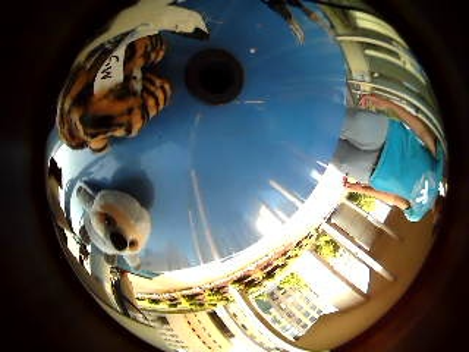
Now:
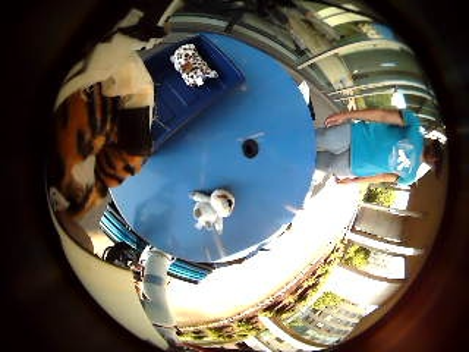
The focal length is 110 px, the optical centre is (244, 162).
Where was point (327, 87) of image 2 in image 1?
[348, 72]
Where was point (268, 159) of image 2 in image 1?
[267, 120]
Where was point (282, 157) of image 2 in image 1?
[296, 127]
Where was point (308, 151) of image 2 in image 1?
[332, 132]
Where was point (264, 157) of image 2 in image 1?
[256, 113]
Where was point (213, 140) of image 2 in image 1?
out of view
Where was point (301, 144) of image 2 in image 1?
[328, 115]
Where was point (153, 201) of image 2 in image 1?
out of view
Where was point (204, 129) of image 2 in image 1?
out of view
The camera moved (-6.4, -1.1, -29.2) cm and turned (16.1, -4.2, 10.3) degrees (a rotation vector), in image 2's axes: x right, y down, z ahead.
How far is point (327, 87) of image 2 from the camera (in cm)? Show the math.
In image 1: (348, 72)
Lens distortion: too large to triangulate
Depth by eye: about 182.2 cm
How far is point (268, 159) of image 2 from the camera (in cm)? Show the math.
In image 1: (267, 120)
Lens distortion: small
Corrected for the turn = (267, 120) rotated by (-16.1, 4.2, -10.3) degrees = (269, 148)
Shift in y = 148 - 159 = -11 px
Pixels from centre = 148 - 162 = -14 px
Depth = (focal length * move down - pixels from centre * move ahead) / shift = (110 * (-1.1) - (-14) * (-29.2)) / (-11) = (-121 - 408.8) / (-11) = -529.8 / (-11) = 48.2 cm
